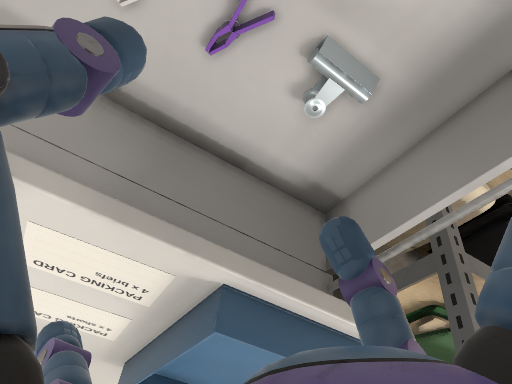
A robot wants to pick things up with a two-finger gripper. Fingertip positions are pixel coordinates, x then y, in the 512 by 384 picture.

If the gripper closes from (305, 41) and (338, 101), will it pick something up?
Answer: Yes

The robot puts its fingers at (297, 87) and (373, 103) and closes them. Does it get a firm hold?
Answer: Yes

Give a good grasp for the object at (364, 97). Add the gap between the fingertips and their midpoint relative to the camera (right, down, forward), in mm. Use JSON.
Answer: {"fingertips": [[301, 68], [375, 99]], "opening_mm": 88, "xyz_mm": [88, -114, 417]}

